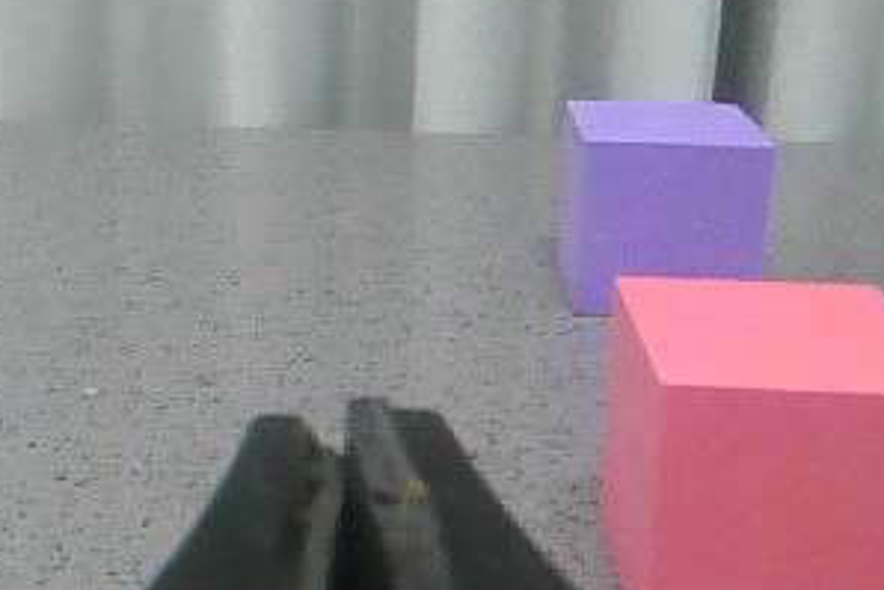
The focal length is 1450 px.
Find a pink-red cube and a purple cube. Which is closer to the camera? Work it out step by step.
Pink-red cube: at (787, 419), depth ≈ 28.0 cm
Purple cube: at (668, 176), depth ≈ 46.8 cm
Compare the depths: 28.0 < 46.8
Answer: pink-red cube
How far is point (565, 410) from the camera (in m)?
0.409
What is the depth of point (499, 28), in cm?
72.0
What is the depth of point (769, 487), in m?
0.285
